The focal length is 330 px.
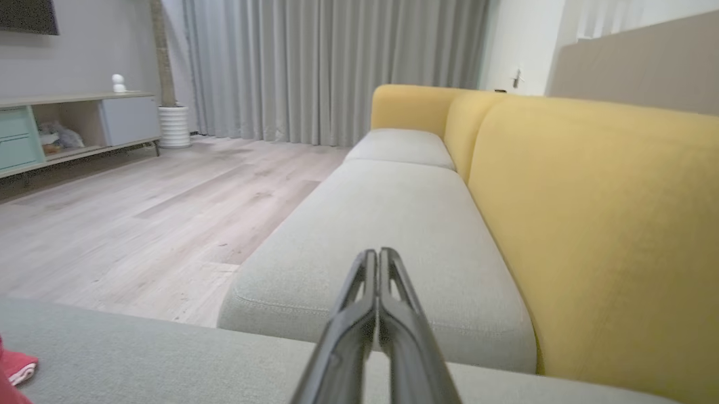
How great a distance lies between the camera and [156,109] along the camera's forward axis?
2824 millimetres

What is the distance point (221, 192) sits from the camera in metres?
2.133

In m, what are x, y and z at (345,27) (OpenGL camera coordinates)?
(-0.129, 1.696, -3.425)

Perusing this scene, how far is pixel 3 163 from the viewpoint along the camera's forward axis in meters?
1.780

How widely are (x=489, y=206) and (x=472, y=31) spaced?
284.5 centimetres

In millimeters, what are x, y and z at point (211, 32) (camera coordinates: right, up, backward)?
(-1519, 1730, -3630)

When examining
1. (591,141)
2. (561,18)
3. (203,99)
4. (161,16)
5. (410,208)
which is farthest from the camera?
(203,99)

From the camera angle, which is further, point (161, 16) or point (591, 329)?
point (161, 16)

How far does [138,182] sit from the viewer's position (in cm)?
223.5

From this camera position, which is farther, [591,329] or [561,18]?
[561,18]

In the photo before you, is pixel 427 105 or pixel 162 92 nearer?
pixel 427 105

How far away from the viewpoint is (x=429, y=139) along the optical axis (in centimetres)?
225.2

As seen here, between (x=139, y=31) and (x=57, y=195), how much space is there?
6.041ft

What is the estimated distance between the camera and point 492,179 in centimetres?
107.8

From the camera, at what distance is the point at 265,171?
2.630 meters

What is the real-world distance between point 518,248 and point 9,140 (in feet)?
8.206

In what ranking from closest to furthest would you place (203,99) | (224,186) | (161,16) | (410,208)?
(410,208), (224,186), (161,16), (203,99)

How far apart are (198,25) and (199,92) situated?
65.6 cm

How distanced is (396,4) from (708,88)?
312.2 centimetres

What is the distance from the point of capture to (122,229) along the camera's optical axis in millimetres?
1576

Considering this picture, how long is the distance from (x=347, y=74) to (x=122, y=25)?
1949 mm

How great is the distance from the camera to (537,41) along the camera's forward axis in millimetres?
1727

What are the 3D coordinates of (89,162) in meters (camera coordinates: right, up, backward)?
(-2.068, 0.304, -2.638)
